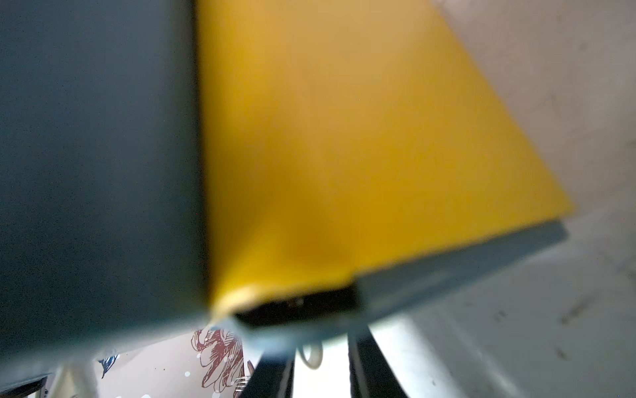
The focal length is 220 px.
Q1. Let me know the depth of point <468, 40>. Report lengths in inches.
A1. 3 in

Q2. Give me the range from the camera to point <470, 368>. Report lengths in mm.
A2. 75 mm

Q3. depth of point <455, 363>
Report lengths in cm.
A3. 8 cm

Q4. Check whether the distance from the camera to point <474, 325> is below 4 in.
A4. yes

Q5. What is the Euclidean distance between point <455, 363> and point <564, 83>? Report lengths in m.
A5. 0.08 m

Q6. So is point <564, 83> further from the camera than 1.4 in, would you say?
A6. yes

